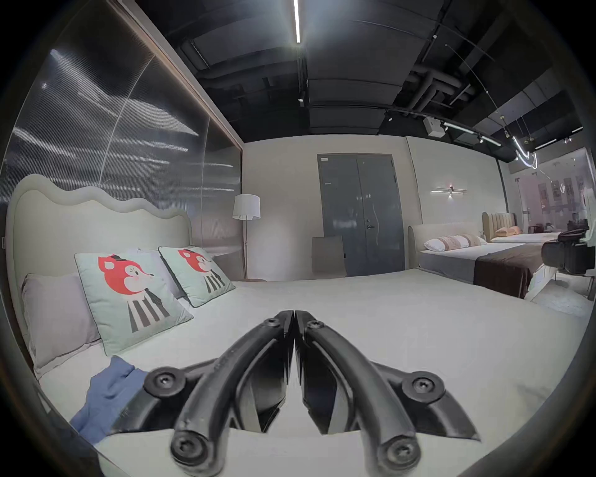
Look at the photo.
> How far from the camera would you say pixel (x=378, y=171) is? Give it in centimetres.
285.2cm
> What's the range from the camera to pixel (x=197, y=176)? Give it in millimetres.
1672mm
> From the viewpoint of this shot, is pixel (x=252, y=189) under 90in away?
no
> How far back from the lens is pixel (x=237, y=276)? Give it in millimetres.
2526mm
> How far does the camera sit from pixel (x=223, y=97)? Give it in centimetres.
255.4cm
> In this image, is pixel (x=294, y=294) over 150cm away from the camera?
no
